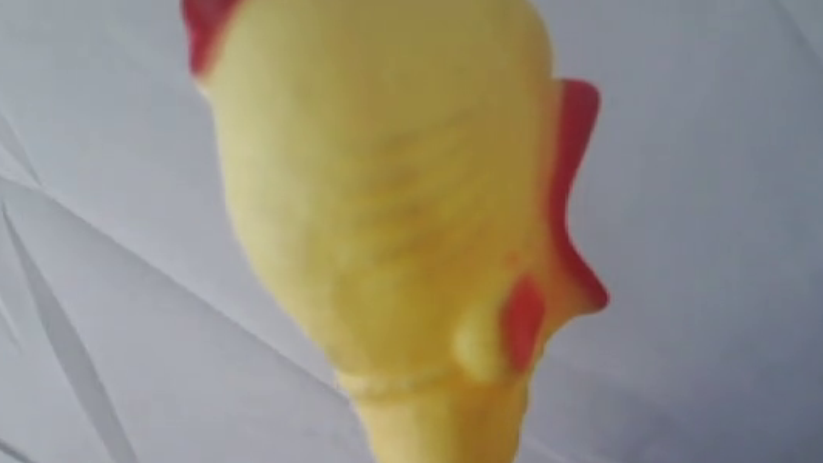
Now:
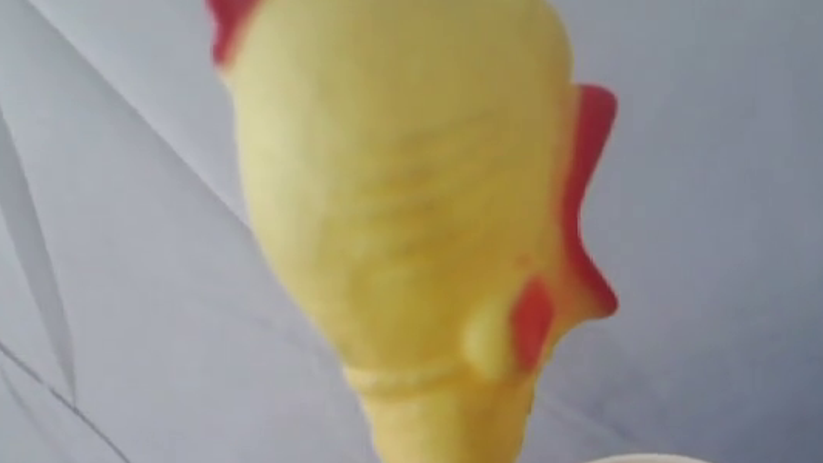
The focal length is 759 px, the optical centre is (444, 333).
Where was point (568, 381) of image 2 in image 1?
[602, 437]
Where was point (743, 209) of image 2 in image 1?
[730, 260]
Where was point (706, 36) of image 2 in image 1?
[661, 125]
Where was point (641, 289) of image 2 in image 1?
[652, 345]
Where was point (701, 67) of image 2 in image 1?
[663, 150]
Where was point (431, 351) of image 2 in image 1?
moved
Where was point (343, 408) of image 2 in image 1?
out of view
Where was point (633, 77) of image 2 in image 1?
[603, 170]
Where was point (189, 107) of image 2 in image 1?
[217, 266]
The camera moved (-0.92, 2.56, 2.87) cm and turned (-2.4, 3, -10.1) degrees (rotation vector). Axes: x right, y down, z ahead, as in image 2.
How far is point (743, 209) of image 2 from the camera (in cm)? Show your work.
Match in image 1: (730, 260)
Lens distortion: small
Without the rotation = (730, 260) rotated by (2.4, -3, 10.1) degrees = (697, 277)
Disparity in y = 277 - 209 = 68 px
Pixels from centre = 277 - 333 = -56 px
Depth = (focal length * move down - pixels from centre * move ahead) / disparity = (759 * 2.56 - (-56) * 2.87) / 68 = (1943.04 - (-160.72)) / 68 = 2103.76 / 68 = 30.9 cm
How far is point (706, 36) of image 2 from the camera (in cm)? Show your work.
Match in image 1: (661, 125)
Lens distortion: small
Without the rotation = (661, 125) rotated by (2.4, -3, 10.1) degrees = (657, 132)
Disparity in y = 132 - 36 = 96 px
Pixels from centre = 132 - 333 = -201 px
Depth = (focal length * move down - pixels from centre * move ahead) / disparity = (759 * 2.56 - (-201) * 2.87) / 96 = (1943.04 - (-576.87)) / 96 = 2519.91 / 96 = 26.2 cm
